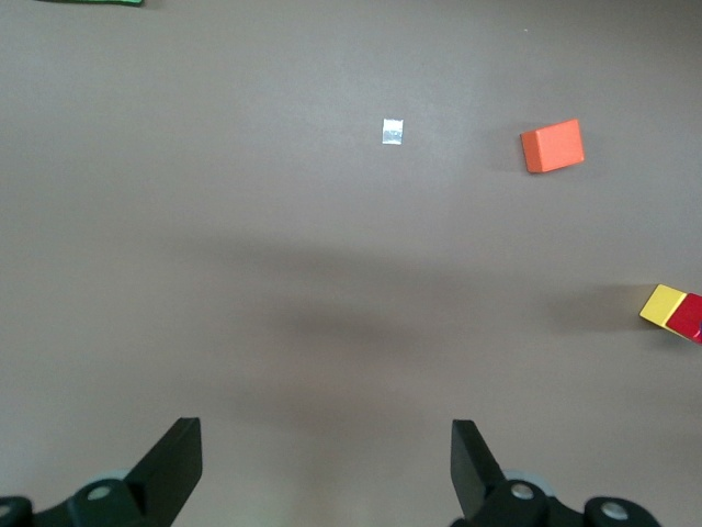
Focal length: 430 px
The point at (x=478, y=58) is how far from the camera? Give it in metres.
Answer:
approximately 0.508 metres
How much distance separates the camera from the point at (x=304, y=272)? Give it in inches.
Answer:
approximately 22.6 inches
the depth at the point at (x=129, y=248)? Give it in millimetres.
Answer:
approximately 572 millimetres
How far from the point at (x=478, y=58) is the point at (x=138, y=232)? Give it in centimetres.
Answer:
approximately 48.7 centimetres
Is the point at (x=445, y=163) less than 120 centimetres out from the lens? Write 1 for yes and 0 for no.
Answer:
1
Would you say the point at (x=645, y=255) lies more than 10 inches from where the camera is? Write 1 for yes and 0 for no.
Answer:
1
